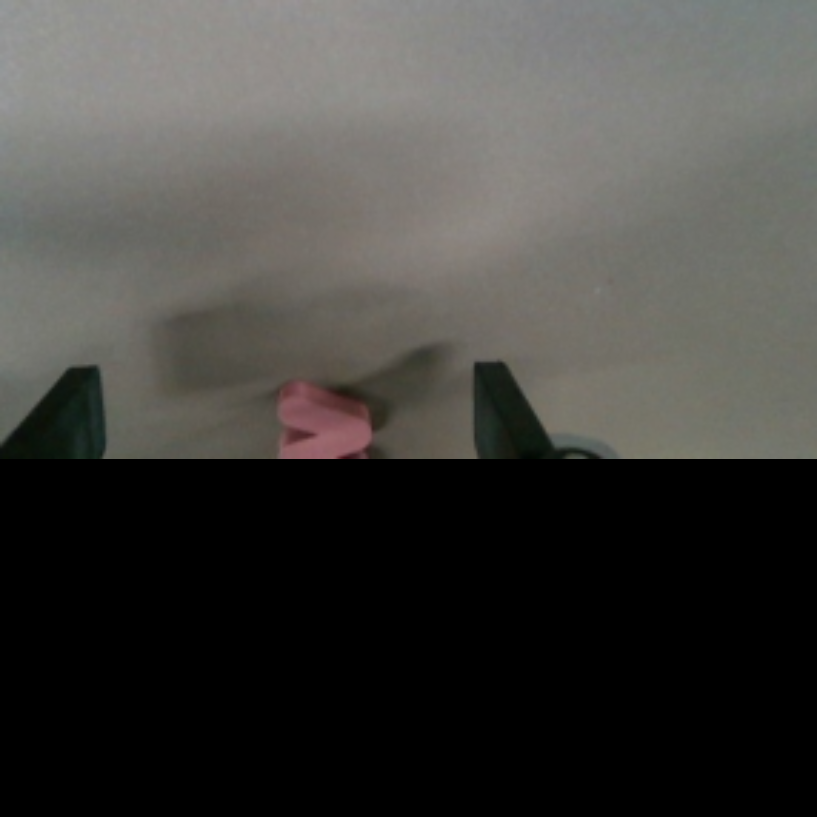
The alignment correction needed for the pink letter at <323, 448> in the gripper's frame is 0.3 inches right and 0.7 inches down.
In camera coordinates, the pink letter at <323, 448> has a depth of 6.3 inches.
